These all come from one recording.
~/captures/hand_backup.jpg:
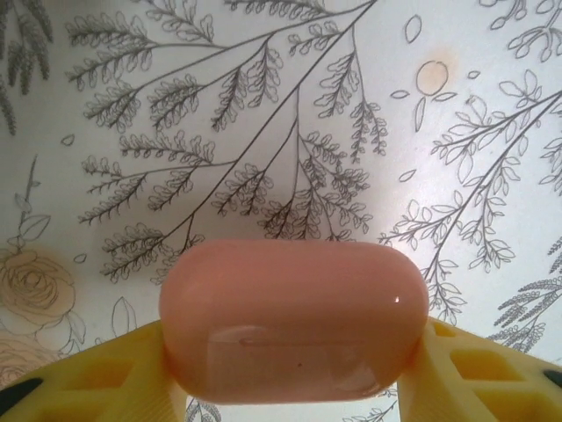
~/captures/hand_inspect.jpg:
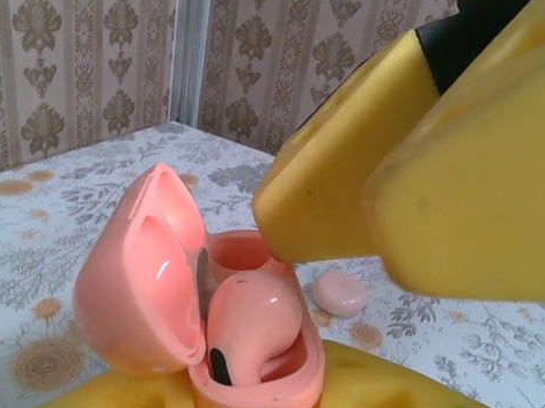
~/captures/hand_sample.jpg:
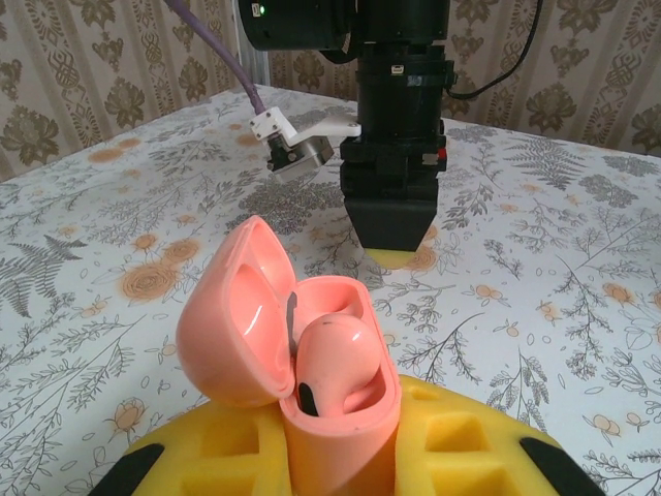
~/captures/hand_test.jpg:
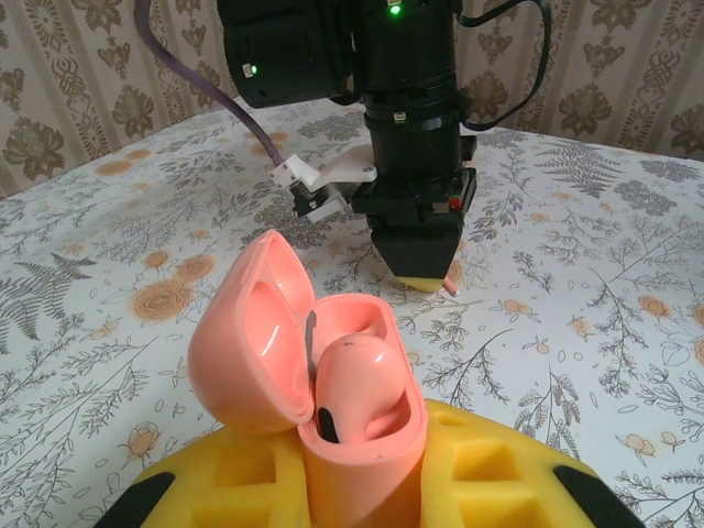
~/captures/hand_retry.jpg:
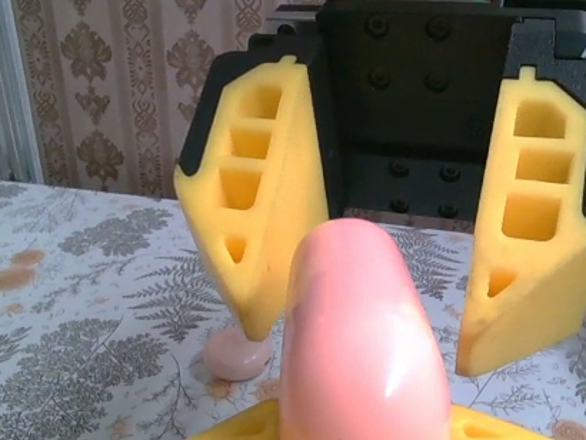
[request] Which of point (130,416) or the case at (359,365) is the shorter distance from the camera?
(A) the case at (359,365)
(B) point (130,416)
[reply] (A)
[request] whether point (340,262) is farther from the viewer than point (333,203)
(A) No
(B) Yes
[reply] (A)
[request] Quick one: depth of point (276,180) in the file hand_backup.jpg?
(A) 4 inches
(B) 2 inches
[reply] (A)
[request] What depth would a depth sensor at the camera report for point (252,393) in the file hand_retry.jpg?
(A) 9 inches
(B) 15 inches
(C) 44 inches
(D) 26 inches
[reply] (B)
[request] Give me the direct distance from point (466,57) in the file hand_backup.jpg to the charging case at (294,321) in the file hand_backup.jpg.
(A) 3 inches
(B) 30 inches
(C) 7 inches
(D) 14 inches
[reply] (A)
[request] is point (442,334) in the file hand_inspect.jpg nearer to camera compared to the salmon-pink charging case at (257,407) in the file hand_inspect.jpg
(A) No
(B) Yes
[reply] (A)
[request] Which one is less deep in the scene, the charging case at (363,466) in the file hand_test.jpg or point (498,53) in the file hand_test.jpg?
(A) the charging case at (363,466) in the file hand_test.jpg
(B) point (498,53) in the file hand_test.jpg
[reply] (A)
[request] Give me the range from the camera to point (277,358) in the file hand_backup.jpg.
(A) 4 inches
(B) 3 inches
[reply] (B)
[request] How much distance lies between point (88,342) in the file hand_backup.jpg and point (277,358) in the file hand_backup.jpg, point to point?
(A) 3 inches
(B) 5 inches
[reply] (A)
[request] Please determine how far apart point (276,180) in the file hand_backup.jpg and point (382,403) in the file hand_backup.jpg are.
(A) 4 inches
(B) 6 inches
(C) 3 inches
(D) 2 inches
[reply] (A)
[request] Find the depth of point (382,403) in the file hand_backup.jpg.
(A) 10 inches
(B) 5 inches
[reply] (B)
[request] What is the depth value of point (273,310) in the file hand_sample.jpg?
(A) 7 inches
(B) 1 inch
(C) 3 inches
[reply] (C)
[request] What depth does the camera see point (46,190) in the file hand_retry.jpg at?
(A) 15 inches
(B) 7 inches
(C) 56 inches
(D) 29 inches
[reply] (D)
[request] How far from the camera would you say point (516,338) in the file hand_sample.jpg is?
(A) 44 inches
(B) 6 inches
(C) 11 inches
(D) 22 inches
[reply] (C)
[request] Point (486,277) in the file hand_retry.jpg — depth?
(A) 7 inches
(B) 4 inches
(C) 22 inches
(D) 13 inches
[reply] (B)
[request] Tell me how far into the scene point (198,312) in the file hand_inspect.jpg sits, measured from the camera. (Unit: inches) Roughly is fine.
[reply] 3 inches
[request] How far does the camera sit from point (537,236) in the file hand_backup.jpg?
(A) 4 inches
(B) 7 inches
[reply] (A)
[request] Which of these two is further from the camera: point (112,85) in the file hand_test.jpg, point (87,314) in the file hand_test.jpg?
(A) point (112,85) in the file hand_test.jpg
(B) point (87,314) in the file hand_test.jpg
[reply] (A)
